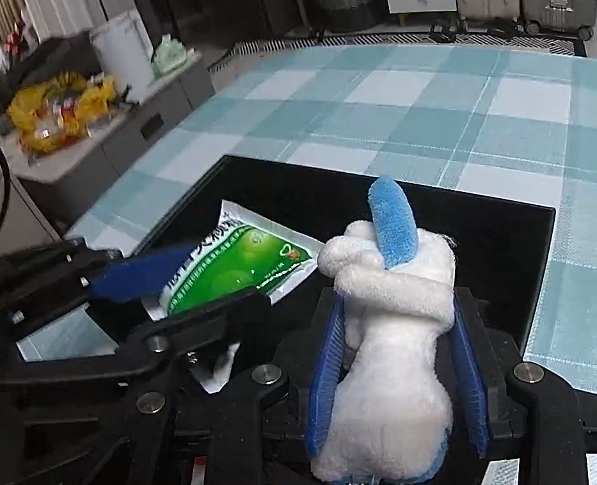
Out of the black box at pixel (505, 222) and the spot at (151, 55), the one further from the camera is the spot at (151, 55).
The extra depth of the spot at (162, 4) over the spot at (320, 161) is 218.1 cm.
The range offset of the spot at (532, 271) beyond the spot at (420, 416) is 3.0 cm.
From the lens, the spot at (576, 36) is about 118.8 cm away.
